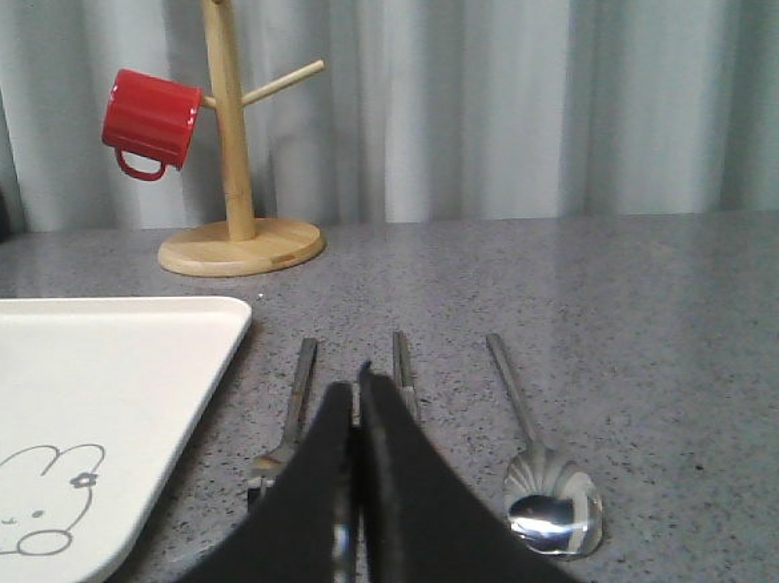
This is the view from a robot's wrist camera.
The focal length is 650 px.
The fork at 286,426 sits 215mm from the gripper's fingertips.
For the fingertips to be even with the tray at 88,382, the arm must advance 226mm.
The left/right gap between the gripper fingers and the tray at 88,382 measures 153mm to the left.
